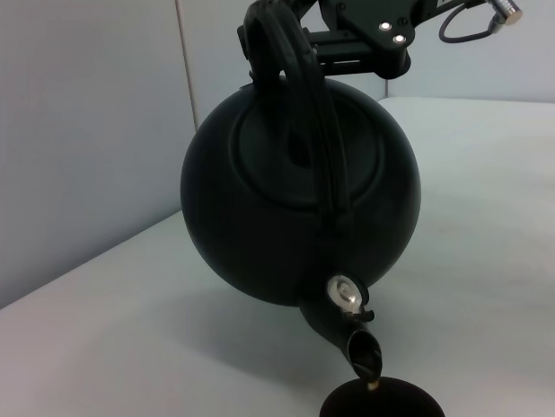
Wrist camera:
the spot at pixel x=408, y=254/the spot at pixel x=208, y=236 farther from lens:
the spot at pixel x=408, y=254
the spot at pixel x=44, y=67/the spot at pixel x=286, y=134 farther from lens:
the spot at pixel x=44, y=67
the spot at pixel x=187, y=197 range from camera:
0.263 m
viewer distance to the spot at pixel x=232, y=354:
0.315 m
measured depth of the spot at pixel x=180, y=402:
0.285 m
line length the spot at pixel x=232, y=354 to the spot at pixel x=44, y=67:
0.241 m
